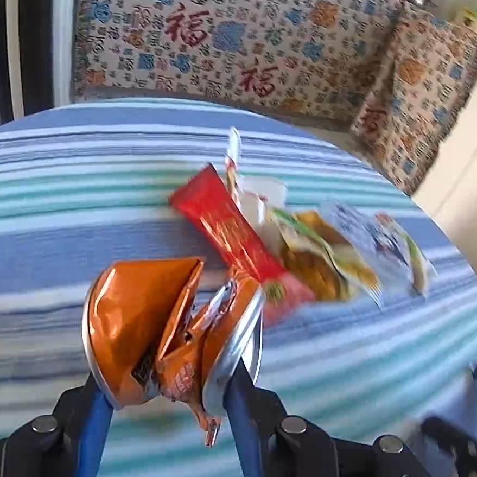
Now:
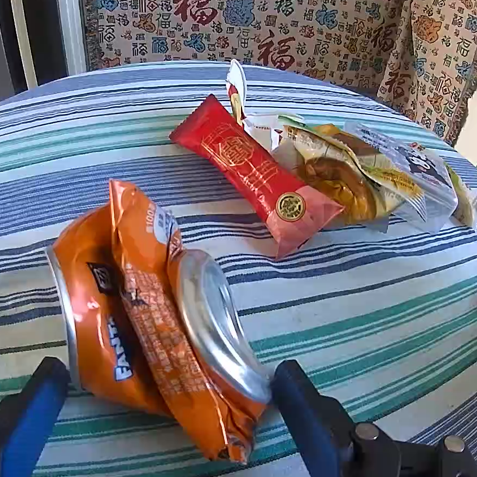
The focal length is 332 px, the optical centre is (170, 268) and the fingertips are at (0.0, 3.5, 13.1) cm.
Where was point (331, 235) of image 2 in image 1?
[302, 311]
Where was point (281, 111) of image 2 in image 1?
[267, 173]
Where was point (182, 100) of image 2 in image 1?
[176, 151]
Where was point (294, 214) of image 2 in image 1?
[275, 298]
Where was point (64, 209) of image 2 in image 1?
[75, 271]
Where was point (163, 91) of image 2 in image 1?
[158, 139]
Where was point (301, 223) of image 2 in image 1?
[280, 306]
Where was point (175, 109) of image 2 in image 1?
[170, 163]
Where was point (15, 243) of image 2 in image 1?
[33, 303]
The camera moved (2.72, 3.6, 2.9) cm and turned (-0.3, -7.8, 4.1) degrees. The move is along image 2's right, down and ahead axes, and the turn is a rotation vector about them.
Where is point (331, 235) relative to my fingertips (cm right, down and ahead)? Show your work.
Match in image 1: (302, 311)
Lens distortion: too large to triangulate
Estimated depth ~ 15.7 cm
Right of the camera ~ 8.3 cm
Down from the camera ~ -1.7 cm
From the fingertips = (right, down, depth) - fingertips = (8.3, -1.7, 15.7) - (0.0, 3.5, 13.1) = (8.3, -5.2, 2.6) cm
Is that point where the fingertips would close? no
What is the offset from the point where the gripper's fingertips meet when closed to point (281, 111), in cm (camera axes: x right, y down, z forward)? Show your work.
Match in image 1: (267, 173)
Lens distortion: too large to triangulate
Estimated depth ~ 24.8 cm
Right of the camera ~ 9.5 cm
Down from the camera ~ -13.3 cm
From the fingertips = (right, down, depth) - fingertips = (9.5, -13.3, 24.8) - (0.0, 3.5, 13.1) = (9.5, -16.8, 11.7) cm
Is that point where the fingertips would close? no
